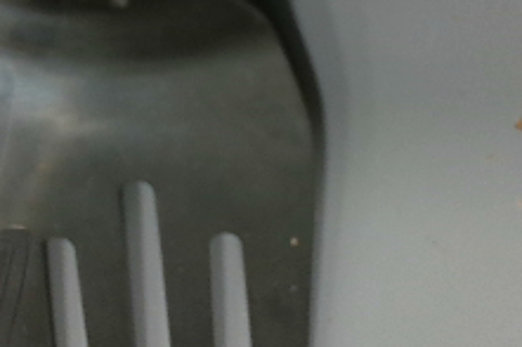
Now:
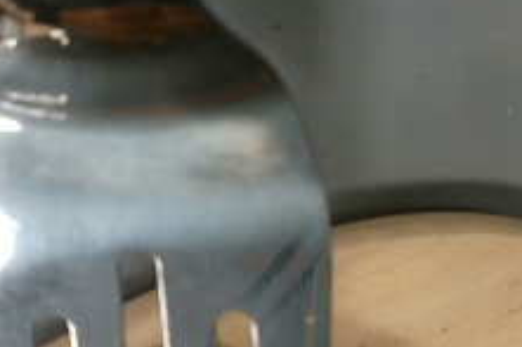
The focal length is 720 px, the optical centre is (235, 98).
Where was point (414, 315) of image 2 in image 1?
out of view
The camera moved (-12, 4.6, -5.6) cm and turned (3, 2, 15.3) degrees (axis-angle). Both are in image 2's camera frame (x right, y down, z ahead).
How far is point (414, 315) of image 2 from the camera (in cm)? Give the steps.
Same point in image 1: out of view, so can't triangulate
Depth ≈ 14.4 cm
